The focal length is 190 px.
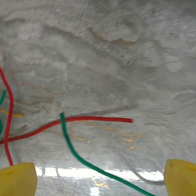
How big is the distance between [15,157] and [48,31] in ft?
0.398

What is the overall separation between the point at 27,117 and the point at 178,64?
138 mm

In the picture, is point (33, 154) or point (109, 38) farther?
point (33, 154)

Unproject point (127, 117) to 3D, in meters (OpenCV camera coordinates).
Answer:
(0.024, 0.016, 0.158)

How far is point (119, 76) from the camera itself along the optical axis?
156 millimetres

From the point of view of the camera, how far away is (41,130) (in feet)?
0.563

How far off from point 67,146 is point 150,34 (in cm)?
11.7

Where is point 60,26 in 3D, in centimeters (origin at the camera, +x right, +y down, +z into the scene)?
(-3.2, -6.1, 16.2)

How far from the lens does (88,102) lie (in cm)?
16.3

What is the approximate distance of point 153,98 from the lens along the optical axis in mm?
152

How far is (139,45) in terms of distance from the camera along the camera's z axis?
0.495 feet

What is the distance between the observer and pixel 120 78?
0.156m

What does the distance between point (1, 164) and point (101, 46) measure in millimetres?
148

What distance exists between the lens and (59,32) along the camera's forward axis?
0.163 meters

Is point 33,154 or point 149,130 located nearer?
point 149,130

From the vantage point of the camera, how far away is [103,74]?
0.159m
